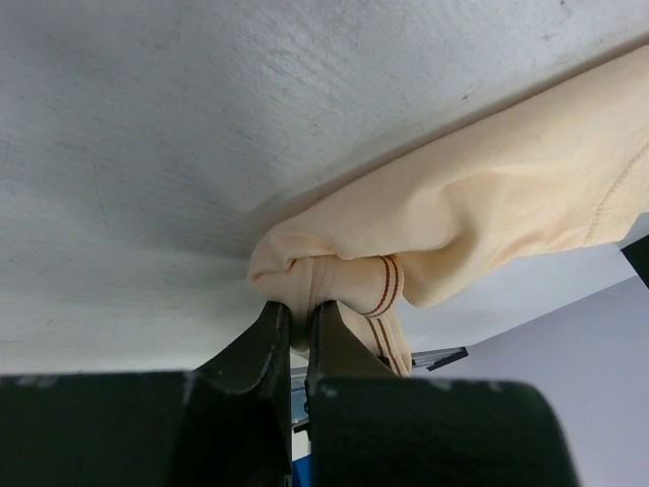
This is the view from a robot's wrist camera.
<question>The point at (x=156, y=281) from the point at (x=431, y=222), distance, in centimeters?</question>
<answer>Roughly 9.3 cm.</answer>
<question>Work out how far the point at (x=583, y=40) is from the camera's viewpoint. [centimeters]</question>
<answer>It's about 9.7 cm away.</answer>
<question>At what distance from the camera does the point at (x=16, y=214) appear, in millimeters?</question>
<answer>About 87 mm.</answer>
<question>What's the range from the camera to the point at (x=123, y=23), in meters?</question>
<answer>The depth is 0.060 m.</answer>
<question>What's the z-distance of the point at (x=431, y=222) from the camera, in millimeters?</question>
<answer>About 124 mm.</answer>
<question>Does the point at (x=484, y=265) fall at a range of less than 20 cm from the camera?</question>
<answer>Yep</answer>
